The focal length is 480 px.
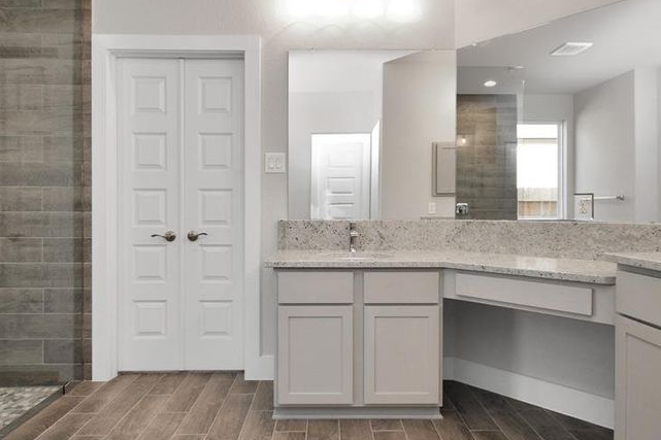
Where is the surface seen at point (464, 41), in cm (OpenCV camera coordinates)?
(82, -110, 293)

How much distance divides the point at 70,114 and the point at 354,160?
5.61 feet

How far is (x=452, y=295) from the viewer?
8.05ft

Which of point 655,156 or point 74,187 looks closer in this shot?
point 655,156

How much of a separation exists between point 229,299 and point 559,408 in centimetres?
204

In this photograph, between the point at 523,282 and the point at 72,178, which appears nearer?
the point at 523,282

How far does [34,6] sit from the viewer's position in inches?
103

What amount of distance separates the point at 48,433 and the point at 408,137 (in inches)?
95.9

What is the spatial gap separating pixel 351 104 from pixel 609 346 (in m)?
1.93

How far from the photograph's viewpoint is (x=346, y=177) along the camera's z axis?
2970 millimetres

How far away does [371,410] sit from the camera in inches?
98.2

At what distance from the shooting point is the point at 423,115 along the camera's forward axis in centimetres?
292

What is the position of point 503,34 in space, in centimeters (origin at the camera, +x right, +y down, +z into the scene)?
(100, -107, 274)

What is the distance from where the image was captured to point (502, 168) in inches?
109

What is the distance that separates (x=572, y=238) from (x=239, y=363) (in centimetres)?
216

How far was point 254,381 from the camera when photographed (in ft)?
9.94

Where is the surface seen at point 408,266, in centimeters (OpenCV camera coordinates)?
(40, 23, 244)

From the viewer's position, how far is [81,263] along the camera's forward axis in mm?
2967

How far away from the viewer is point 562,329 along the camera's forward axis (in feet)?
8.55

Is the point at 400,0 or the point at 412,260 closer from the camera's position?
the point at 412,260

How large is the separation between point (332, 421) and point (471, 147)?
1708 millimetres
